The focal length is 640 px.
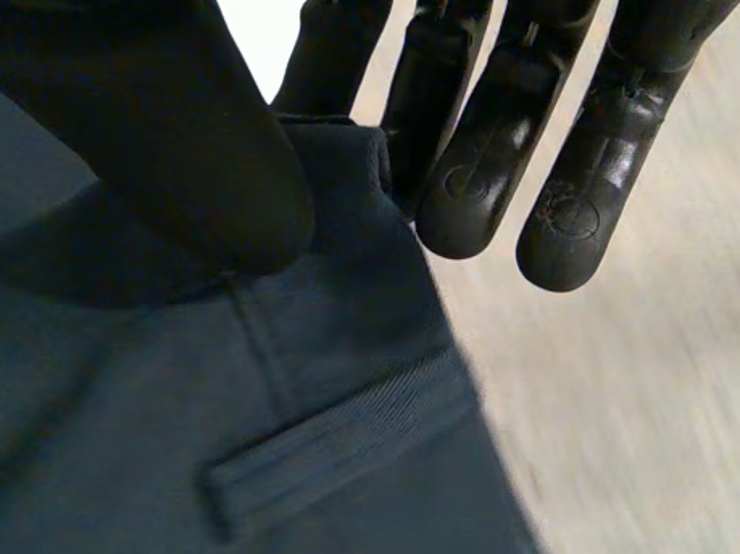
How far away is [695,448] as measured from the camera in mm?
524

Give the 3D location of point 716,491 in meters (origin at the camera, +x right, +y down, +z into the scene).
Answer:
(0.279, 0.173, 0.510)

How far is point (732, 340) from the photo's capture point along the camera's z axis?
21.28 inches

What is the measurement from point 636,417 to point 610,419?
0.021m

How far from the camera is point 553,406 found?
1.865ft

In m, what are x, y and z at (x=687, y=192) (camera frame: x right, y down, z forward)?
(0.295, -0.079, 0.590)

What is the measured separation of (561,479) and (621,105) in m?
0.492

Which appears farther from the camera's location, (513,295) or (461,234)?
(513,295)

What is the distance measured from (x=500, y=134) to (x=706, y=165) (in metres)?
0.552

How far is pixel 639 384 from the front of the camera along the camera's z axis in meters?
0.552

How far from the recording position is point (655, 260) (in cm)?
58.1

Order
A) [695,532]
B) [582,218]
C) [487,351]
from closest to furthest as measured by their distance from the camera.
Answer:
[582,218] → [695,532] → [487,351]

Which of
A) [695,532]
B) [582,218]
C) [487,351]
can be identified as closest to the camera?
[582,218]

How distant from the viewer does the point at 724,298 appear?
1.812 ft

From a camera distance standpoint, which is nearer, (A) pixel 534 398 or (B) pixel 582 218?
(B) pixel 582 218

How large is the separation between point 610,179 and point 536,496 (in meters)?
0.493

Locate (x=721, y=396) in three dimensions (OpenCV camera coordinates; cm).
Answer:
(29.4, 10.0, 53.0)

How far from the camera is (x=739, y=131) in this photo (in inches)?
23.34

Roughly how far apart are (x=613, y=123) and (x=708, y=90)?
1.929 ft

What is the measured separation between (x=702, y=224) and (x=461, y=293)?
8.94 inches

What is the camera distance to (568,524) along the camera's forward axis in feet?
1.759

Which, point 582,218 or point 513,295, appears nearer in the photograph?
point 582,218

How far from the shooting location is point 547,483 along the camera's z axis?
55.1cm
